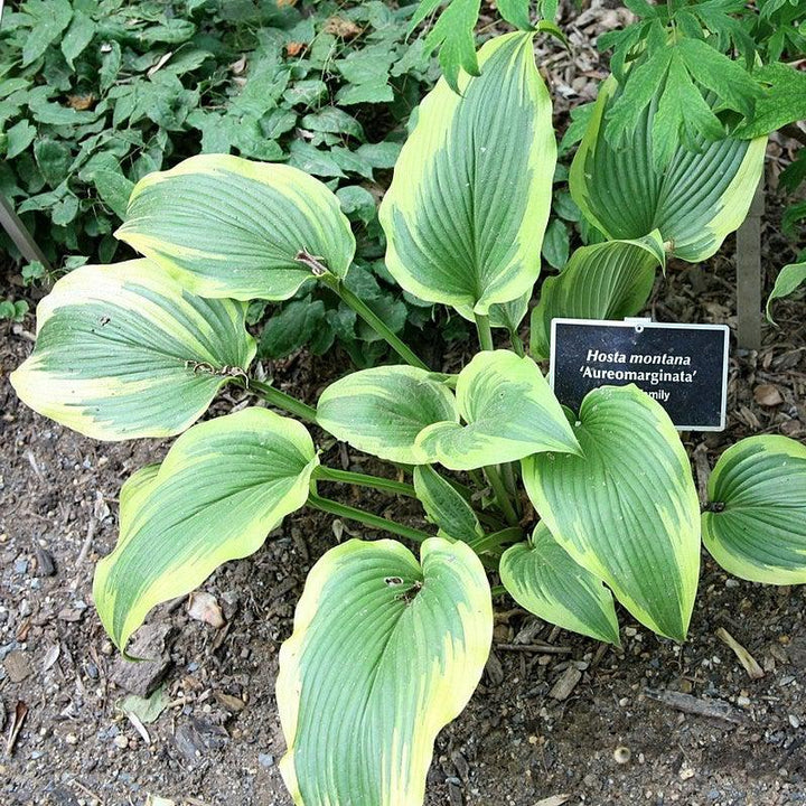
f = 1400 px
camera to the plant label @ (645,364) distance pls
I need it in metres. Just the number.
0.933
What's the spatial distance between the wood chip @ (697,705) and the variegated hosta leaf @ (474,185)? I need it in metres. Just the number.
0.379
Check whether the distance from the camera to the wooden post @ (751,274) is below 2 m.
yes
Give the depth of the variegated hosta leaf @ (474,185) relative to the camera. I need it in metres. Just the number.
0.912
What's the depth to the wood chip @ (697,705)? I need it in metres. Just the number.
0.941
Relative to the camera, is the small stone @ (148,667) nearer than the spot at pixel (768,109)?
no
Depth comparison between the spot at pixel (517,105) and the spot at pixel (34,590): which is farther?
spot at pixel (34,590)
